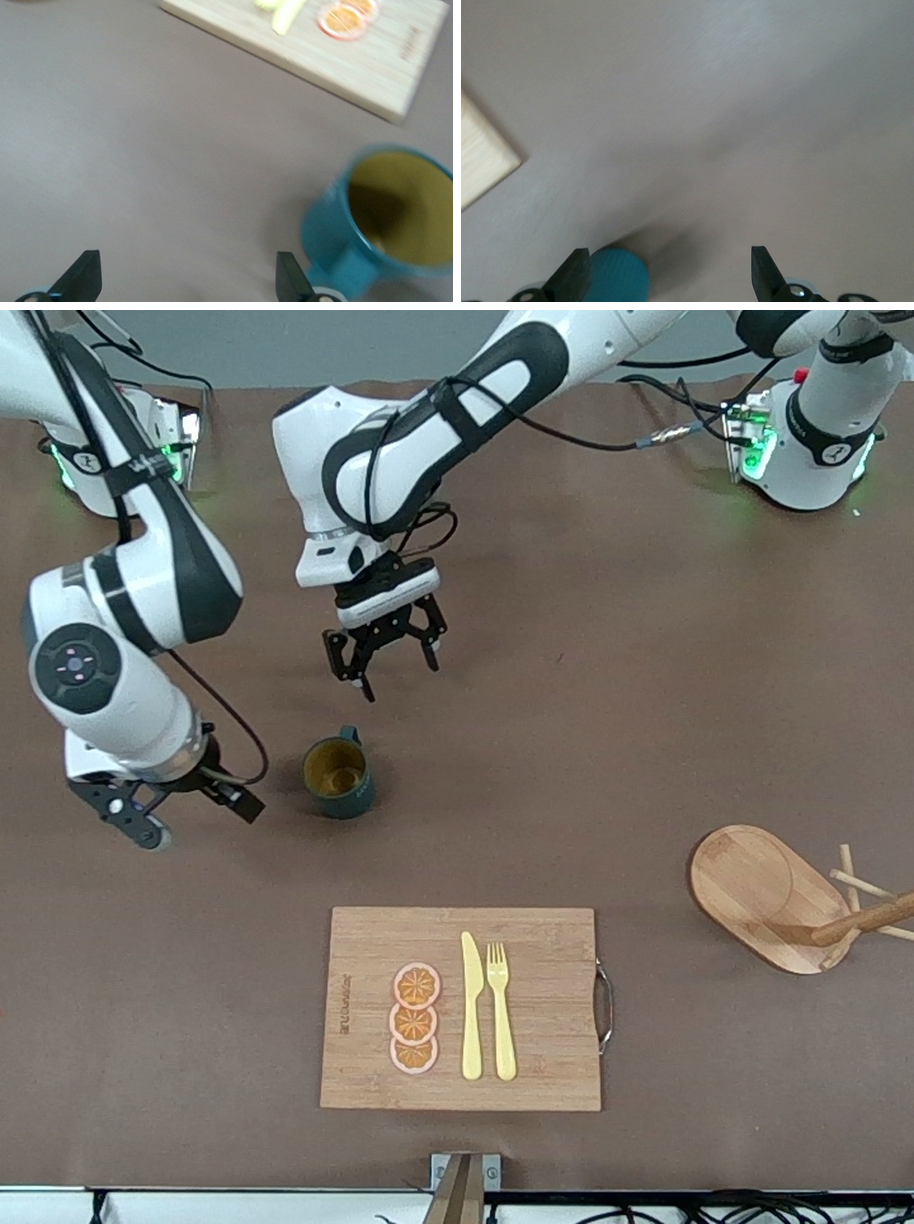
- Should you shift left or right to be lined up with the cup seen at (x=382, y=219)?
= right
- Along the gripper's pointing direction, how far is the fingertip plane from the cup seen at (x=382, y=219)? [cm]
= 9.2
